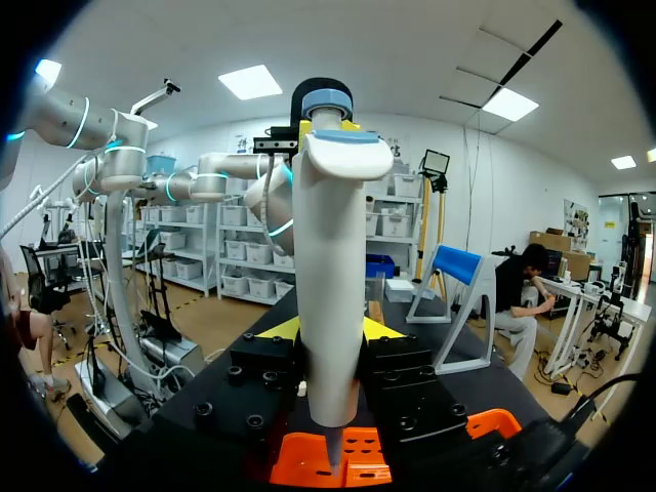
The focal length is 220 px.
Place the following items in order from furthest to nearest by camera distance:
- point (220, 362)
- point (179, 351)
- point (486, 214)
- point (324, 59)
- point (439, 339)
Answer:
point (486, 214) → point (324, 59) → point (179, 351) → point (439, 339) → point (220, 362)

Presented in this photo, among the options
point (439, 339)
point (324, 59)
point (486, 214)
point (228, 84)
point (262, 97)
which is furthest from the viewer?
point (486, 214)

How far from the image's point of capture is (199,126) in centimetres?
286.4

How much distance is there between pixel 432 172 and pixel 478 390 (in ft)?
6.521

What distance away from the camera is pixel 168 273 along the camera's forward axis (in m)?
2.684

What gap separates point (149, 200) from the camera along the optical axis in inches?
28.25

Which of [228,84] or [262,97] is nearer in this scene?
[228,84]

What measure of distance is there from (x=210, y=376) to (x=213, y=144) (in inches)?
142.31

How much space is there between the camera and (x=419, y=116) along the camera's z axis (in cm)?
246.9

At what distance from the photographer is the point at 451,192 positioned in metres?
2.519

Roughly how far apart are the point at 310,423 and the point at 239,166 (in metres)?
0.826

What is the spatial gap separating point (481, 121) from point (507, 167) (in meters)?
0.842

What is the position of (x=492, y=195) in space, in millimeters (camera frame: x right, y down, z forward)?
(2289, -630, 2428)

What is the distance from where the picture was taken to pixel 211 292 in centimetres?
266.7

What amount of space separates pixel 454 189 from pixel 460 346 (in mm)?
2595

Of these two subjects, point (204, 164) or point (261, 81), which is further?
point (261, 81)

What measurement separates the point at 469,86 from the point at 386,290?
89.87 inches

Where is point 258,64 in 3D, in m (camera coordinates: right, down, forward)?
(-0.738, -1.760, 1.547)

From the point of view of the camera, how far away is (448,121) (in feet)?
7.912

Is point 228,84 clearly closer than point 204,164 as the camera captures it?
No

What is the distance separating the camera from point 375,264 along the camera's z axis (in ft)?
6.935

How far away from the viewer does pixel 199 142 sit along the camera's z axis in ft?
9.711

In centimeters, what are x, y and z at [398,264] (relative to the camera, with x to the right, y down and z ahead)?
(84.6, 32.9, 268.4)
